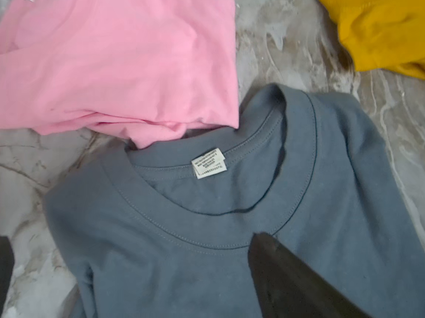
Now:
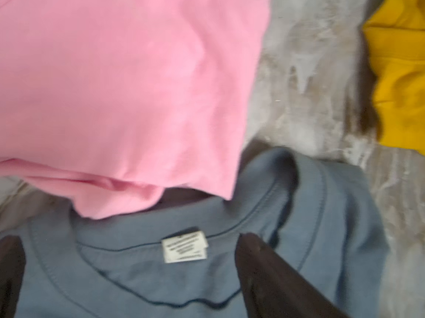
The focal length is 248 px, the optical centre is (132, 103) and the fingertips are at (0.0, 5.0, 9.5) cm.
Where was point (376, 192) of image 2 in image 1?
[377, 114]
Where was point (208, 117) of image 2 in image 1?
[208, 73]
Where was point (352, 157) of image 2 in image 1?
[342, 89]
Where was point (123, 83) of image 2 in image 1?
[147, 62]
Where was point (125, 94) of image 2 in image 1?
[150, 68]
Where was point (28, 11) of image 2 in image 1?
[88, 33]
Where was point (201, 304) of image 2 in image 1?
[233, 214]
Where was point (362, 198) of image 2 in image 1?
[349, 109]
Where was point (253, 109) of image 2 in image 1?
[243, 66]
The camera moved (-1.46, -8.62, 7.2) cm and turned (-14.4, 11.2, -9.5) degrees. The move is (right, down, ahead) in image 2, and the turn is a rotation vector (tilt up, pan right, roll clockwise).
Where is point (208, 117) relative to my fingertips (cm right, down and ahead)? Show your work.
Match in image 1: (208, 73)
Lens distortion: small
With the camera's turn undone = (208, 73) rotated by (14.4, -11.2, 9.5) degrees = (169, 19)
Parallax in y = 19 - 117 = -98 px
Pixels from centre = 19 - 103 = -84 px
Depth = (focal length * move down - pixels from centre * move ahead) / parallax = (248 * (-8.62) - (-84) * 7.2) / (-98) = (-2137.76 - (-604.8)) / (-98) = -1532.96 / (-98) = 15.6 cm
Right of the camera = (x - centre x) * depth / focal length = (208 - 132) * 15.6 / 248 = 4.8 cm
Down from the camera = (y - centre y) * depth / focal length = (117 - 103) * 15.6 / 248 = 0.9 cm
From the fingertips = (right, down, depth) - fingertips = (4.8, 0.9, 15.6) - (0.0, 5.0, 9.5) = (4.8, -4.1, 6.1) cm
Would the fingertips close on that exact spot? no
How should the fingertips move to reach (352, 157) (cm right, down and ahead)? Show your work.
Match in image 1: (342, 89)
Lens distortion: small
With the camera's turn undone = (342, 89) rotated by (14.4, -11.2, 9.5) degrees = (278, 59)
Parallax in y = 59 - 157 = -98 px
Pixels from centre = 59 - 103 = -44 px
Depth = (focal length * move down - pixels from centre * move ahead) / parallax = (248 * (-8.62) - (-44) * 7.2) / (-98) = (-2137.76 - (-316.8)) / (-98) = -1820.96 / (-98) = 18.6 cm
Right of the camera ~ 16.6 cm
Down from the camera ~ 3.8 cm
From the fingertips = (right, down, depth) - fingertips = (16.6, 3.8, 18.6) - (0.0, 5.0, 9.5) = (16.6, -1.2, 9.1) cm
Would the fingertips close on that exact spot? no
